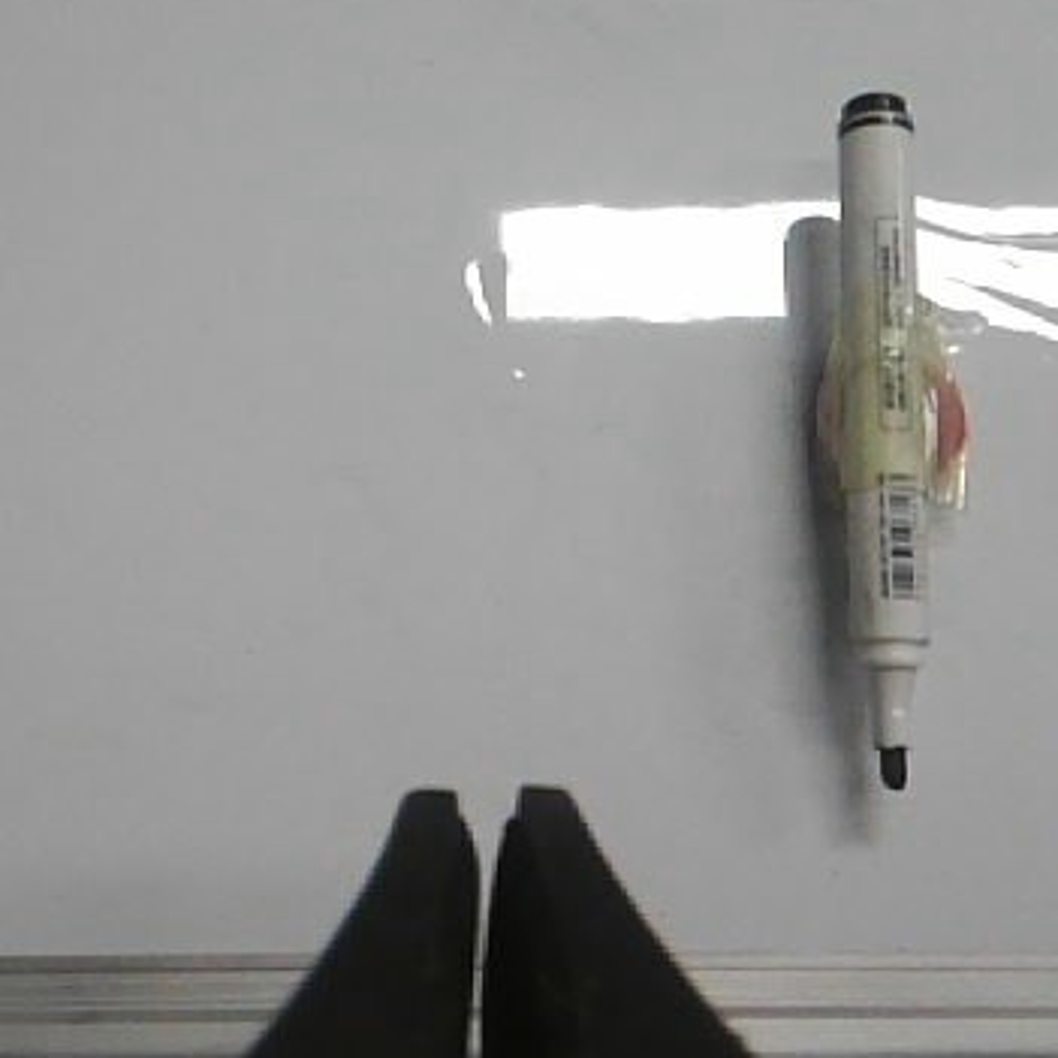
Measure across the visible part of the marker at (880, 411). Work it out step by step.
Actual size ≈ 13.6 cm
Opposite edges: (880, 94), (880, 776)
Apparent size = 776 - 94 = 682 px
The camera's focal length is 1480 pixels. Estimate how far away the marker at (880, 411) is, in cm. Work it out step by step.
Distance = focal length · actual size / apparent size = 1480 · 13.6 / 682 = 29.5 cm
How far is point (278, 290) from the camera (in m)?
0.321
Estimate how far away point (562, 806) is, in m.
0.107
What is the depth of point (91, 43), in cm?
33.7
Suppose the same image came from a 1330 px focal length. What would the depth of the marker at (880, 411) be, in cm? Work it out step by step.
Distance = focal length · actual size / apparent size = 1330 · 13.6 / 682 = 26.5 cm
